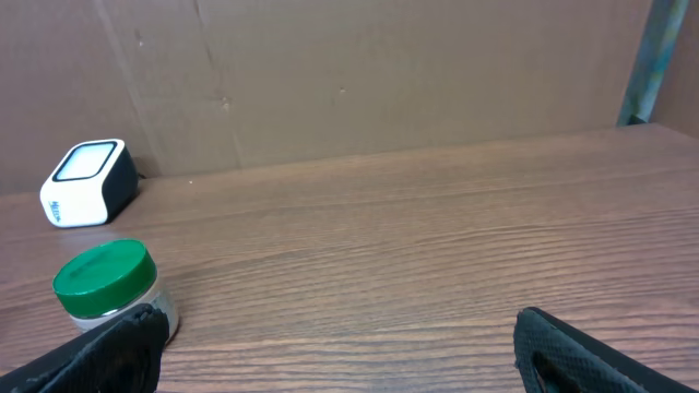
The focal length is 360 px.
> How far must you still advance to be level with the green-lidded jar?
In the gripper's forward direction, the gap from the tips to the green-lidded jar measures 0.135 m.
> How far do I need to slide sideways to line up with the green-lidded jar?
To be in line with the green-lidded jar, the fingertips should slide 0.176 m left.
